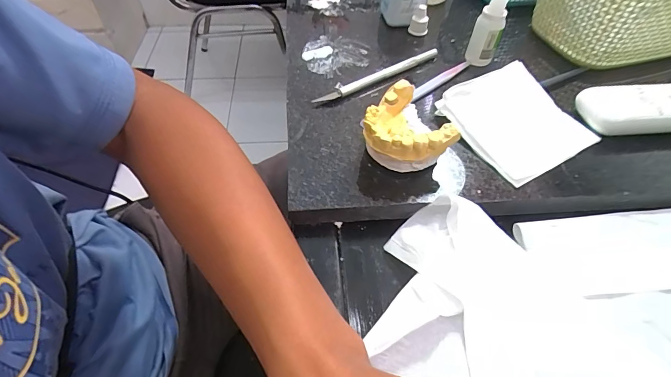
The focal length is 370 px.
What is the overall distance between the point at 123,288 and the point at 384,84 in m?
0.32

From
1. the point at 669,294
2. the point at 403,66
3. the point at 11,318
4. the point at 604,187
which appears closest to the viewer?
the point at 11,318

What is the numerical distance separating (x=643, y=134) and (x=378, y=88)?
215 mm

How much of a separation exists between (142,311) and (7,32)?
27.5 centimetres

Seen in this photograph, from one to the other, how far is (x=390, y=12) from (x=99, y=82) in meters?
0.30

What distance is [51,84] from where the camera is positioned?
0.21 meters

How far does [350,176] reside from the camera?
26.4cm

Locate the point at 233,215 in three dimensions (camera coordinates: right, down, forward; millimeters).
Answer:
(-56, 15, 201)

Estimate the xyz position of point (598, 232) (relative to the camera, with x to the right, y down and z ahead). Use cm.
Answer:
(18.4, 3.1, 25.7)

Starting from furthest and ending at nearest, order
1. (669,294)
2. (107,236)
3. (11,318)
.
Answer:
(107,236)
(669,294)
(11,318)

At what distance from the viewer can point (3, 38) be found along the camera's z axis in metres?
0.19

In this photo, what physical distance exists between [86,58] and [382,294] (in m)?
0.23

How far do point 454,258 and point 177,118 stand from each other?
0.20m

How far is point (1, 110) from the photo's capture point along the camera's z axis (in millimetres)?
204

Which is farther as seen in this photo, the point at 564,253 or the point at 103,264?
the point at 103,264

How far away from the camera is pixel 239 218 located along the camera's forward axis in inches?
7.92

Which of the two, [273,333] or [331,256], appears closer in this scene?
[273,333]

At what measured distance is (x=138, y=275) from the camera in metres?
0.39

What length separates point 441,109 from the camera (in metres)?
0.30

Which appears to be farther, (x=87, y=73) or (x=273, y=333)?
(x=87, y=73)

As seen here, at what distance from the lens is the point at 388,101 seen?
0.886ft

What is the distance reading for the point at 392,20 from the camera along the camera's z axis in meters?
0.40

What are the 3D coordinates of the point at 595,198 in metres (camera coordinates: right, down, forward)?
(0.184, 0.007, 0.259)
